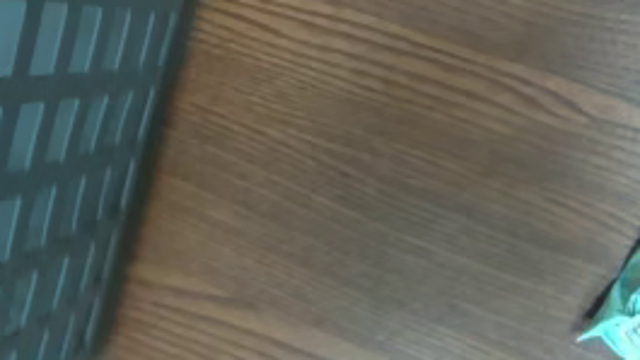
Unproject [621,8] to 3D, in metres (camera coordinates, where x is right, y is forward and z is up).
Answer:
(0.138, 0.345, 0.078)

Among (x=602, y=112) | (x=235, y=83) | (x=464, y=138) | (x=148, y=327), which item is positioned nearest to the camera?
(x=602, y=112)

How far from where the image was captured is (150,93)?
15.64 inches

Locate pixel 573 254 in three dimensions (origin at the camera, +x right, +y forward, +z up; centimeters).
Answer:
(12.2, 36.7, -3.6)

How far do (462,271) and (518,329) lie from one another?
0.04 meters

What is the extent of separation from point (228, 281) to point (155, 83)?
0.367 feet

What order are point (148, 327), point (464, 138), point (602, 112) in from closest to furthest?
1. point (602, 112)
2. point (464, 138)
3. point (148, 327)

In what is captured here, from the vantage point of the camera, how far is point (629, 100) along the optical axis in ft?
1.15

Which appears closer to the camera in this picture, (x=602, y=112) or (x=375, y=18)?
(x=602, y=112)

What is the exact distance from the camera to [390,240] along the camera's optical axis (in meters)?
0.40

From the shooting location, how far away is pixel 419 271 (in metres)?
0.39

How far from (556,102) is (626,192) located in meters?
0.05

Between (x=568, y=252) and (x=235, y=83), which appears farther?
(x=235, y=83)

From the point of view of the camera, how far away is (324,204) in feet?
1.33

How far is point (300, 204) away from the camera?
41.0 centimetres

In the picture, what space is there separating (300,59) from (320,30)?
0.02 m

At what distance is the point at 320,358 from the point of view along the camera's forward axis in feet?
1.37

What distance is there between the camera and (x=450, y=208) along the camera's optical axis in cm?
38.4

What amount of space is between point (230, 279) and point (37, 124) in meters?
0.16

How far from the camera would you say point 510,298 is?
380mm

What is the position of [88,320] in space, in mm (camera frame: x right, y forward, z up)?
(-118, 419, -72)

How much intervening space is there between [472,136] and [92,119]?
17.3cm

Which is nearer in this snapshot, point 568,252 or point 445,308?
point 568,252
